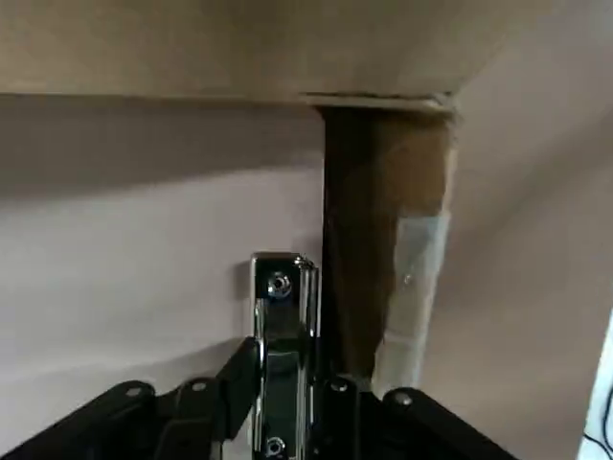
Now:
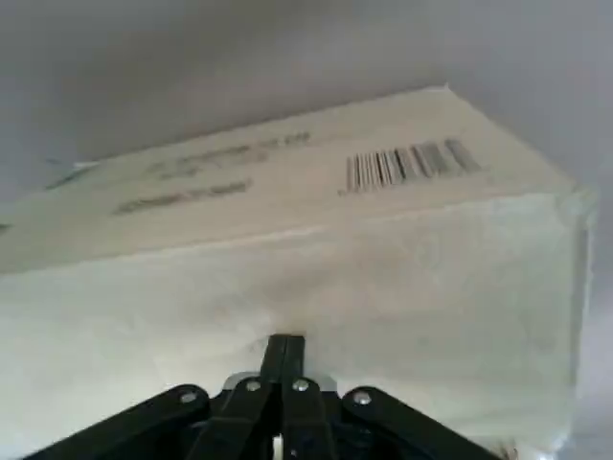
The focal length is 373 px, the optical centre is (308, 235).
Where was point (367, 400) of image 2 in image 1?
on the gripper
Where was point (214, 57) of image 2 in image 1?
out of view
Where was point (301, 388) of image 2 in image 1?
on the gripper
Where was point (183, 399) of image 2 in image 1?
on the gripper
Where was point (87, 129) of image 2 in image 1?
out of view
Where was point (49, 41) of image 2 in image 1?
out of view
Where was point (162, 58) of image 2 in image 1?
out of view
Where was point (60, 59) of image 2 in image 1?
out of view
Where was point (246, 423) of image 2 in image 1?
on the gripper
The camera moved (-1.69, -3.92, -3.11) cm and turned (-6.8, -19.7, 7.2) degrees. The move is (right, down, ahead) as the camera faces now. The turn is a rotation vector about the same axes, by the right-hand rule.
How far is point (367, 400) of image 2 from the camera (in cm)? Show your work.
In image 1: it moves with the camera, so can't triangulate
Depth by eye ≈ 10.1 cm
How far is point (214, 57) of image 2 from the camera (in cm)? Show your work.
In image 1: out of view, so can't triangulate
Depth by eye ≈ 28.8 cm
